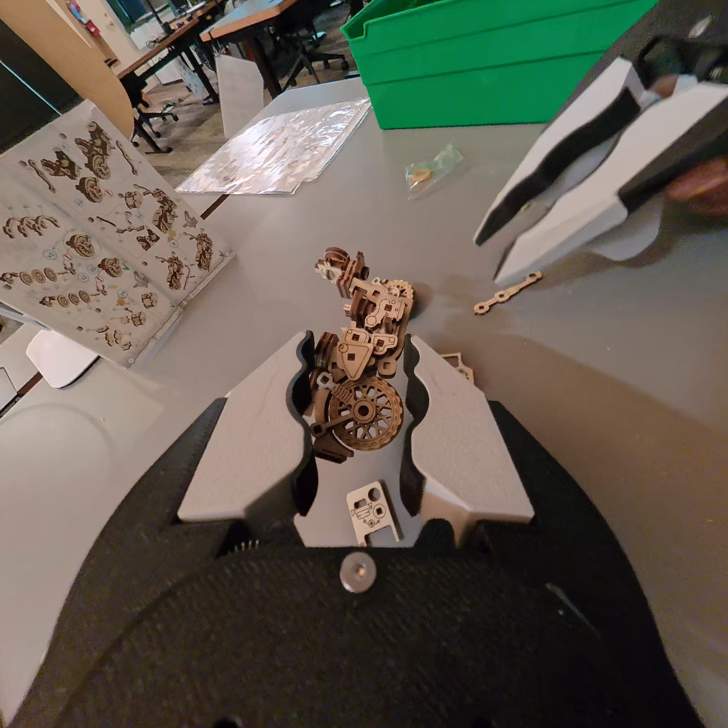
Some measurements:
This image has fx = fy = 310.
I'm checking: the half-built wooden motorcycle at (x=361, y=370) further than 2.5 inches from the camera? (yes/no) Yes
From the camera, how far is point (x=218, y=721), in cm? 3.7
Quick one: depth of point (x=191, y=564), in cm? 5.4
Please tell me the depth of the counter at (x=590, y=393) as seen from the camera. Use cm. 16.6
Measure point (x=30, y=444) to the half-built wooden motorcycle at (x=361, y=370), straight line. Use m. 0.379
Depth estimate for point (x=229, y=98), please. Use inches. 80.4
